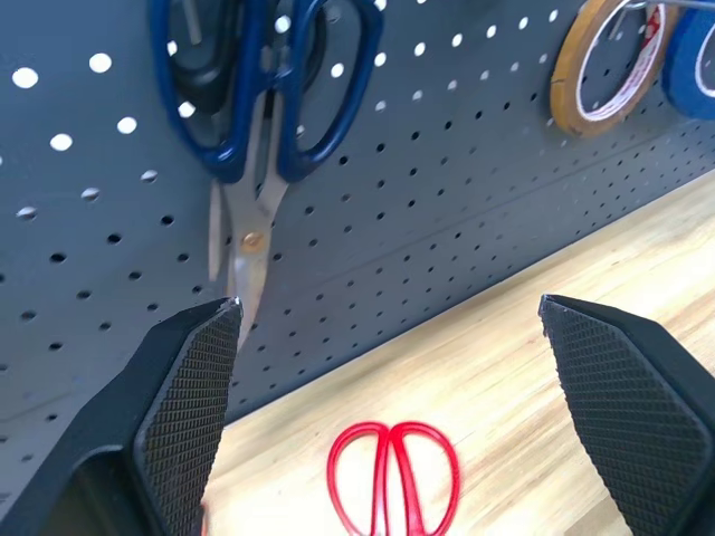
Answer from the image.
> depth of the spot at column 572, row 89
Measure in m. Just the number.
0.278
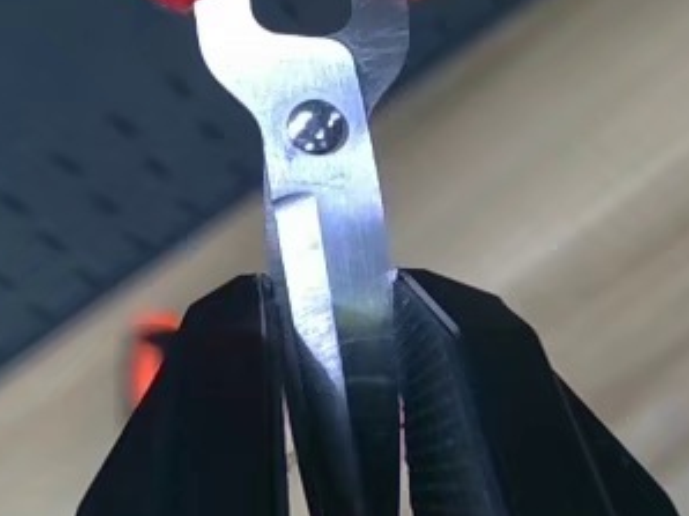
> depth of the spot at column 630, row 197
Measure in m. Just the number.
0.299
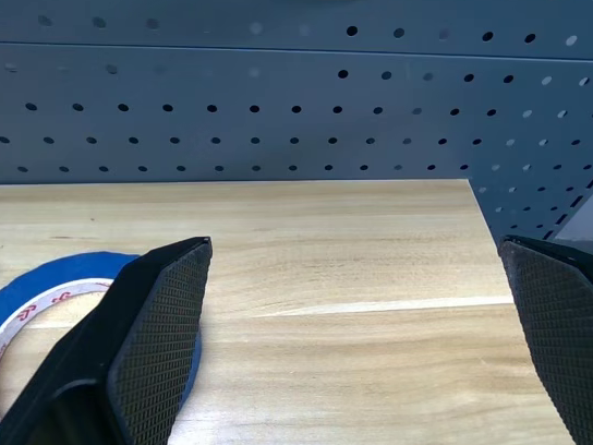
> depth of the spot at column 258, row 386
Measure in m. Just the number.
0.203
